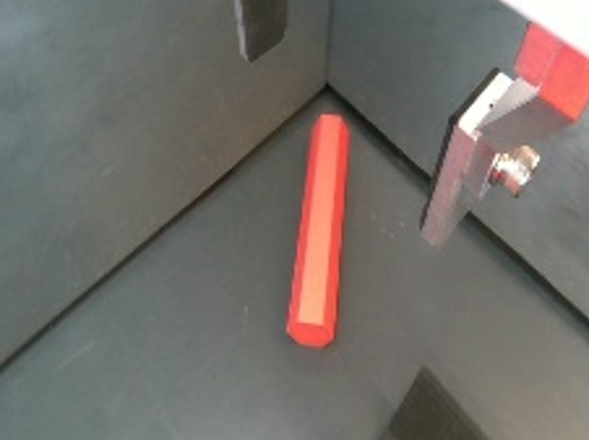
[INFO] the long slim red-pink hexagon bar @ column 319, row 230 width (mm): 33
